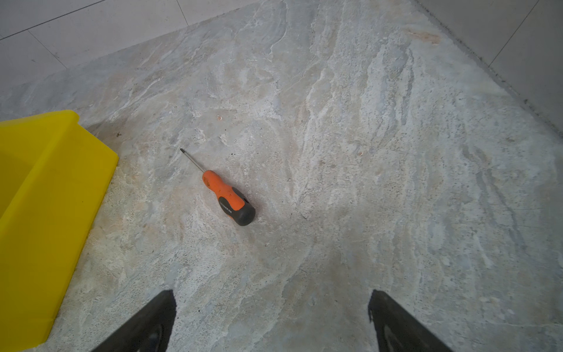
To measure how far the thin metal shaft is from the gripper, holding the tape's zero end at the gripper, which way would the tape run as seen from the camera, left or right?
left

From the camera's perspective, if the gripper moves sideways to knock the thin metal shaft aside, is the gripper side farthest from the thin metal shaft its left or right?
right

